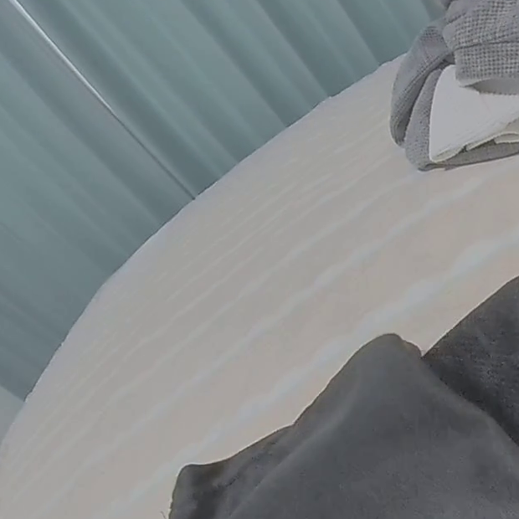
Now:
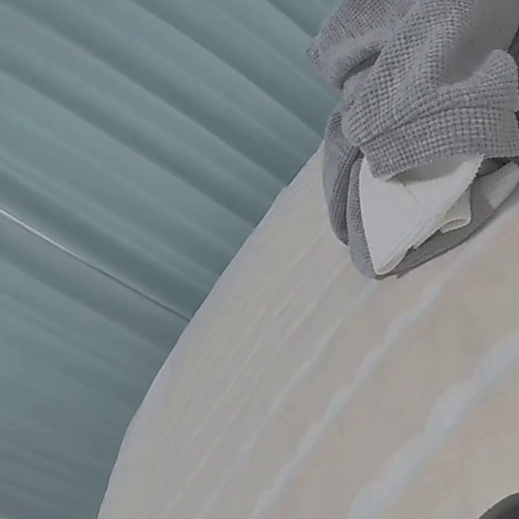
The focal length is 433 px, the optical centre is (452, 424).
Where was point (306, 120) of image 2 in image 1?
[370, 43]
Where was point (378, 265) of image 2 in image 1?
[433, 154]
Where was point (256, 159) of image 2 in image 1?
[310, 66]
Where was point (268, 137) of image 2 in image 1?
[328, 48]
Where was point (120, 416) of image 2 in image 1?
[96, 277]
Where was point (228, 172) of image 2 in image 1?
[280, 68]
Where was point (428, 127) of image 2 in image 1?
out of view
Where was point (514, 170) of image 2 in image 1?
out of view
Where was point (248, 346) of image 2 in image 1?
[267, 215]
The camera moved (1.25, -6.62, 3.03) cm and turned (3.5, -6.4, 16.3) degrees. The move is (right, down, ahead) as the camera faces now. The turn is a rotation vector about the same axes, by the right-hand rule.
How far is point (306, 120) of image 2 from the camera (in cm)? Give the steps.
Same point in image 1: (370, 43)
Lens distortion: too large to triangulate
Estimated depth ≈ 112.3 cm
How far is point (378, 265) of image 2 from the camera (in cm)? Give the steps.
Same point in image 1: (433, 154)
Lens distortion: too large to triangulate
Estimated depth ≈ 24.5 cm
